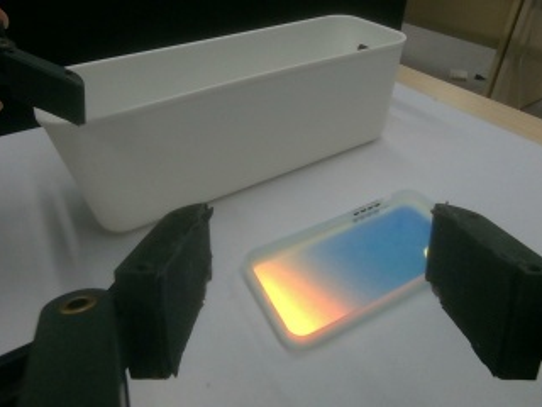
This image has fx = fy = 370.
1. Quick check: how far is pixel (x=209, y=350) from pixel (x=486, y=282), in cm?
about 16.3 cm
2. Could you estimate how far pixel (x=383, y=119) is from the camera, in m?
about 0.330 m
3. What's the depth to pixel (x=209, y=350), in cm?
about 20.2 cm
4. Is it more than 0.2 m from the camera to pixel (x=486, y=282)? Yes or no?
no
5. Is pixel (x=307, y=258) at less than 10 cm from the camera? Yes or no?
no
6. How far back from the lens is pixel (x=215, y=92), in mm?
about 236 mm
